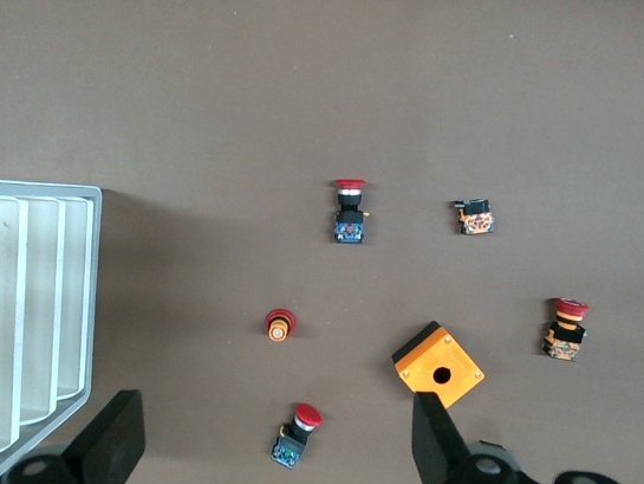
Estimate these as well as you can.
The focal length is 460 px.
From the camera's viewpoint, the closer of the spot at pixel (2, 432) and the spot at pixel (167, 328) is the spot at pixel (2, 432).
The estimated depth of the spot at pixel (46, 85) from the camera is 57 centimeters.
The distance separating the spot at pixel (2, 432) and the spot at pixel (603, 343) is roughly 71 centimeters.
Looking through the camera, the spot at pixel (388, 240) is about 59 centimeters away.
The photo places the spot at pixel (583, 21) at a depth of 57 centimeters.
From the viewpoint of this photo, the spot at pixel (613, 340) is 61 centimeters away.
